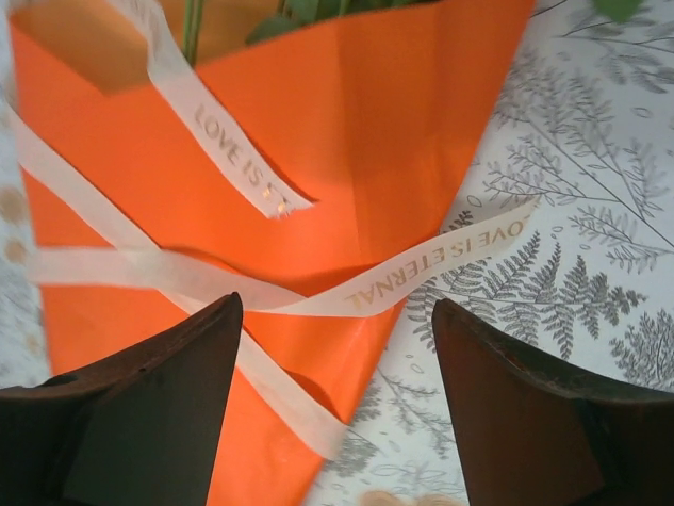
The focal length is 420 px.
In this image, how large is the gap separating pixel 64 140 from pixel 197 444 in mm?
238

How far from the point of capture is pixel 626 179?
21.1cm

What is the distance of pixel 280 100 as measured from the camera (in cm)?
19.2

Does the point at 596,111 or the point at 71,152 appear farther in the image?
the point at 71,152

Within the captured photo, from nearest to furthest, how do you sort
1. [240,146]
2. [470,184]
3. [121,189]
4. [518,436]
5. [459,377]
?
1. [518,436]
2. [459,377]
3. [240,146]
4. [470,184]
5. [121,189]

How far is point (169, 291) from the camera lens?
26.3cm

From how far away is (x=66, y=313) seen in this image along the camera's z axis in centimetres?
29.8

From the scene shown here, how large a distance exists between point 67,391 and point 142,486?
0.028 m

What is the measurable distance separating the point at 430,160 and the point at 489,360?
0.438ft

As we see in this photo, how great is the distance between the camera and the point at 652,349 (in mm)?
222

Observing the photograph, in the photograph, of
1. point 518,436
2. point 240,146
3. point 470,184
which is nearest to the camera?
point 518,436

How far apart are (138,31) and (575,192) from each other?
0.284m

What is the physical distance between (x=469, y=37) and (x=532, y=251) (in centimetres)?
11.8

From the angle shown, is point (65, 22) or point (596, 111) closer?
point (596, 111)

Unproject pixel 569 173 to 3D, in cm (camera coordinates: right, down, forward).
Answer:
(12.3, -4.2, 21.8)

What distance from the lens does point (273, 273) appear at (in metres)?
0.228

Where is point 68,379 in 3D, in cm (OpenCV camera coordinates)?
(-4.9, 2.3, 7.6)

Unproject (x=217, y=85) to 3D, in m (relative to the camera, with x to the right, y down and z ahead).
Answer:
(-0.058, -0.081, 0.203)

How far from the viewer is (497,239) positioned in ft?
0.771

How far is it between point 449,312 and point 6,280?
15.47 inches

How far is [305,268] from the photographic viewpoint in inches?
8.75

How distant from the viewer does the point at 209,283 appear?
0.802ft

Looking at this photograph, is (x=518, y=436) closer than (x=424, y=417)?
Yes
